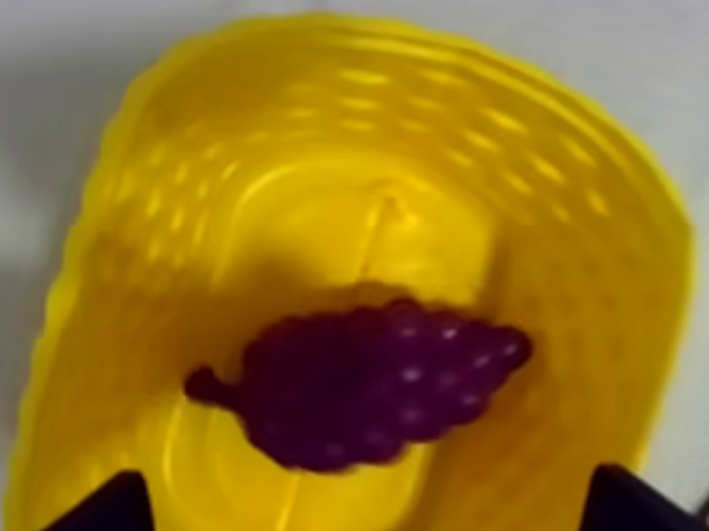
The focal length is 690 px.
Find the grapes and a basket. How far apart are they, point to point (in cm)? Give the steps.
Grapes: pixel (362, 383), depth: about 25.7 cm
Basket: pixel (625, 230), depth: about 22.8 cm
Gap in the image plane: about 10.9 cm
Depth gap = 25.7 - 22.8 = 2.9 cm
Distance = sqrt(gap in the image plane^2 + depth gap^2) = sqrt(10.9^2 + 2.9^2) = 11.3 cm
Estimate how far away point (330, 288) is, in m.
0.30
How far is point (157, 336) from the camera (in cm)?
27.5
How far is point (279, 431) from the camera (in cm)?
27.3
